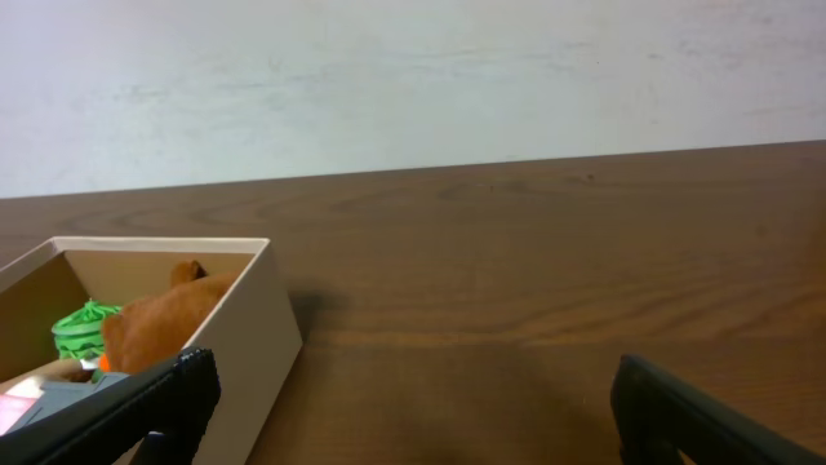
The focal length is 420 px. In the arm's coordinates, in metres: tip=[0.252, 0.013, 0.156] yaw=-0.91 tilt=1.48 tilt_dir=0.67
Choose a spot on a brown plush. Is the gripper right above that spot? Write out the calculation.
Brown plush: pixel (147, 333)
Going straight down, the gripper lands: below the image
Gap right in the image ~ -0.174 m
Gap up in the image ~ 0.122 m
Image right, in the arm's axes = (cos(yaw), sin(yaw)) = (cos(-0.91), sin(-0.91)) = (0.614, -0.790)
Image up, in the arm's axes = (-sin(yaw), cos(yaw)) = (0.790, 0.614)
Move = gap right * image right + gap up * image up = -0.174 * (0.614, -0.790) + 0.122 * (0.790, 0.614) = (-0.010, 0.212) m
New position = tip + move = (0.252, 0.013) + (-0.010, 0.212) = (0.242, 0.225) m
Distance to move = sqrt((-0.010)**2 + 0.212**2) = 0.212 m
Lined up (within 0.02 m)? 0.212 >= 0.02, so no
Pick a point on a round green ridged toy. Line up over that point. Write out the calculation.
Round green ridged toy: pixel (79, 340)
Going straight down, the gripper lands: below the image
Gap right in the image ~ -0.258 m
Gap up in the image ~ 0.155 m
Image right, in the arm's axes = (cos(yaw), sin(yaw)) = (cos(-0.91), sin(-0.91)) = (0.614, -0.790)
Image up, in the arm's axes = (-sin(yaw), cos(yaw)) = (0.790, 0.614)
Move = gap right * image right + gap up * image up = -0.258 * (0.614, -0.790) + 0.155 * (0.790, 0.614) = (-0.036, 0.299) m
New position = tip + move = (0.252, 0.013) + (-0.036, 0.299) = (0.216, 0.312) m
Distance to move = sqrt((-0.036)**2 + 0.299**2) = 0.301 m
Lined up already (within 0.02 m)? 0.301 >= 0.02, so no
